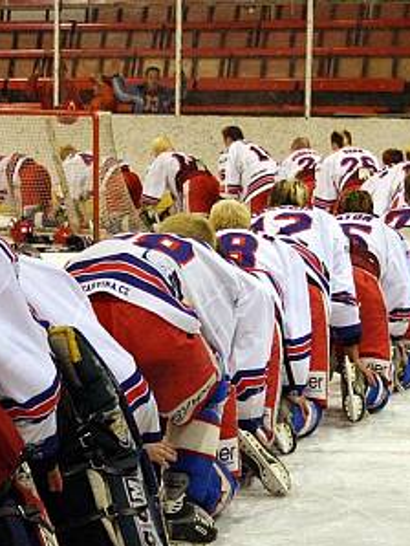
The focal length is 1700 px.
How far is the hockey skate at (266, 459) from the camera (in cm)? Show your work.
Edge pixels: (241, 430), (288, 495)
Physical span ≈ 21.8 cm
Span in the image = √((288 - 241)² + (495 - 430)²) = 80 px
Distance from the camera = focal length · physical span / span in the image = 1700 · 21.8 / 80 = 463.2 cm
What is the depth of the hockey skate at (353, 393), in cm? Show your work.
Edge pixels: (347, 356), (351, 422)
Physical span ≈ 23.4 cm
Span in the image = √((351 - 347)² + (422 - 356)²) = 66 px
Distance from the camera = focal length · physical span / span in the image = 1700 · 23.4 / 66 = 602.7 cm
